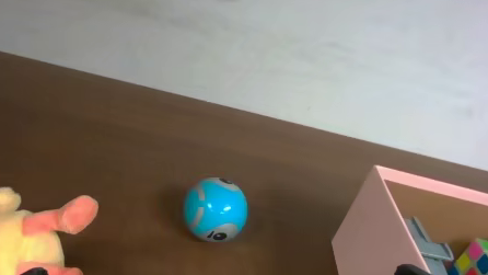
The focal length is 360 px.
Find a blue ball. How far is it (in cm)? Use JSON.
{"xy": [216, 198], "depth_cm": 31.3}
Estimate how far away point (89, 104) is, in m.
0.513
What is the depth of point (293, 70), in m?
0.587
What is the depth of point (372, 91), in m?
0.599
